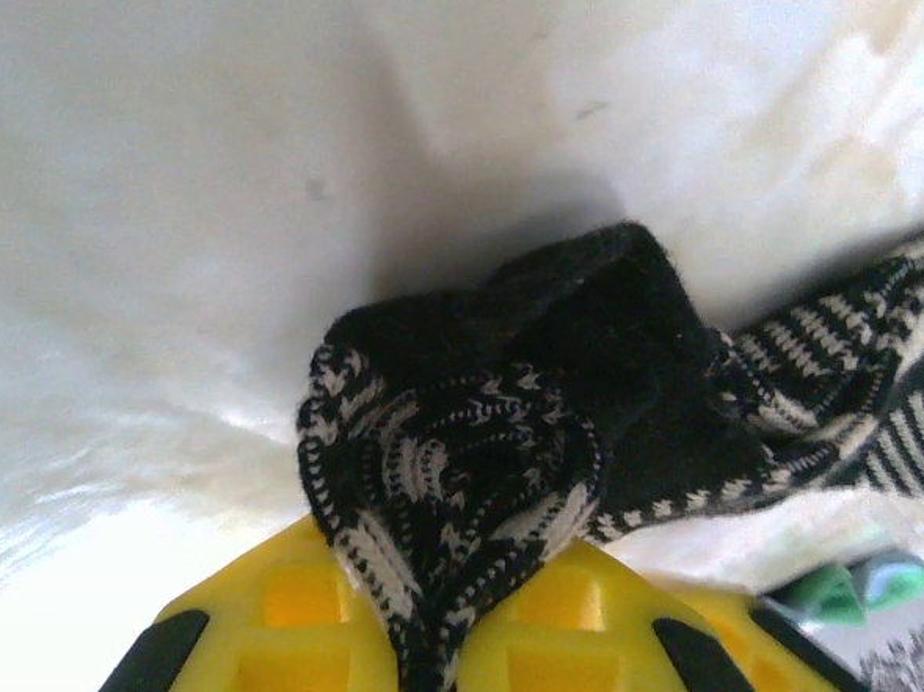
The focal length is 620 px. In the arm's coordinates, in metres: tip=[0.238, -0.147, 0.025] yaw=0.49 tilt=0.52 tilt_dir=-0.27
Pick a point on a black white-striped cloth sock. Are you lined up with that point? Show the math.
Black white-striped cloth sock: at (487, 426)
Going straight down, the gripper lands at: (394, 467)
Offset right in the picture ~ 0.008 m
Offset up in the picture ~ 0.025 m
Picture right, in the arm's axes = (cos(yaw), sin(yaw)) = (cos(0.49), sin(0.49)) = (0.882, 0.471)
Picture up, in the arm's axes = (-sin(yaw), cos(yaw)) = (-0.471, 0.882)
Move = offset right * picture right + offset up * picture up = 0.008 * (0.882, 0.471) + 0.025 * (-0.471, 0.882) = (-0.005, 0.026) m
Goal = tip + move = (0.238, -0.147) + (-0.005, 0.026) = (0.233, -0.121) m
Distance to move = sqrt((-0.005)**2 + 0.026**2) = 0.026 m
Lined up (within 0.02 m)? 0.026 >= 0.02, so no
